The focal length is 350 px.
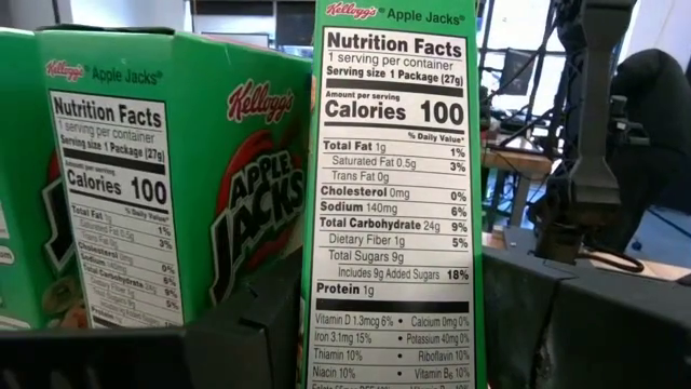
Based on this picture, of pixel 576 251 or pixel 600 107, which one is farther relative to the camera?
pixel 576 251

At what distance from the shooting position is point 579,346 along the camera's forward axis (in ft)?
0.164

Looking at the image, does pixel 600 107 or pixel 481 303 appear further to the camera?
pixel 600 107

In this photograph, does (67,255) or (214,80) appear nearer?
(214,80)

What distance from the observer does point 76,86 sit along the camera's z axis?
0.084 m

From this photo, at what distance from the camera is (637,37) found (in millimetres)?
3016

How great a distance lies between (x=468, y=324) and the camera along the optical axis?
7.9cm

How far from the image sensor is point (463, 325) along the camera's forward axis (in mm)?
79

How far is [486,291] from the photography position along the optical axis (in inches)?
3.00

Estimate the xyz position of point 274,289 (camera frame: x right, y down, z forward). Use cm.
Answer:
(-1.5, 1.9, 7.3)

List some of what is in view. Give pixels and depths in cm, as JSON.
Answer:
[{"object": "shelf green box", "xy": [163, 174], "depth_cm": 8.5}]

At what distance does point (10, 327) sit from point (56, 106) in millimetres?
95

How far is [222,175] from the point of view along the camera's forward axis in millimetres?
95

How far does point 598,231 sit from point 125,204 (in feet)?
1.943

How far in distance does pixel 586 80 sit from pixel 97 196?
0.549 metres

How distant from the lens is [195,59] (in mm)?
80

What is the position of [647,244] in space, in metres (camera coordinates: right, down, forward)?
(2.516, 0.395, 2.911)

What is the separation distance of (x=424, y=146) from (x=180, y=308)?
78 millimetres
